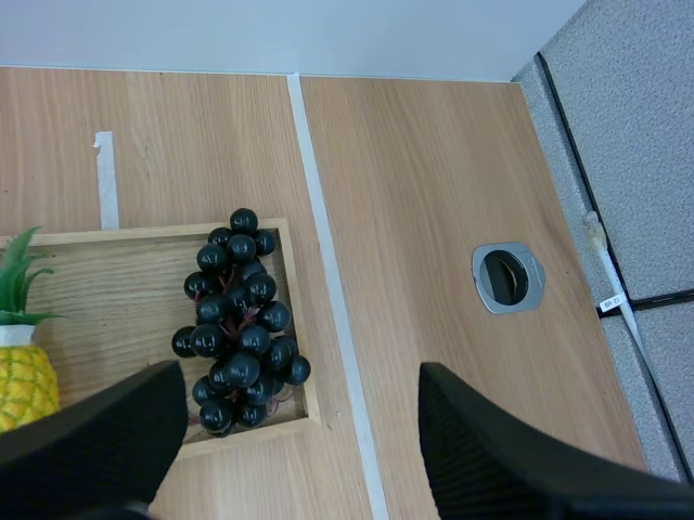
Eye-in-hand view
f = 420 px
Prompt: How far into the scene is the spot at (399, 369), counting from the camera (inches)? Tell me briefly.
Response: I'd estimate 13.8 inches.

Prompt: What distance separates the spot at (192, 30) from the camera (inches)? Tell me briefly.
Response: The camera is 12.9 inches from the spot at (192, 30).

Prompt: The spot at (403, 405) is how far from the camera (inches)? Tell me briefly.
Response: Estimated at 13.5 inches.

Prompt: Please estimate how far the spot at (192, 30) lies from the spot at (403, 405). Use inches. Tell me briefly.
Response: That's roughly 13.5 inches.

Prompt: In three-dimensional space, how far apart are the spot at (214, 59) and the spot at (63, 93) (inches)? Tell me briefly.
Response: About 4.8 inches apart.

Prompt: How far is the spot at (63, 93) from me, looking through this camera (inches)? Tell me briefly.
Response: Estimated at 13.1 inches.

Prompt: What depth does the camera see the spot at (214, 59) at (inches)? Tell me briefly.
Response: Looks like 14.2 inches.

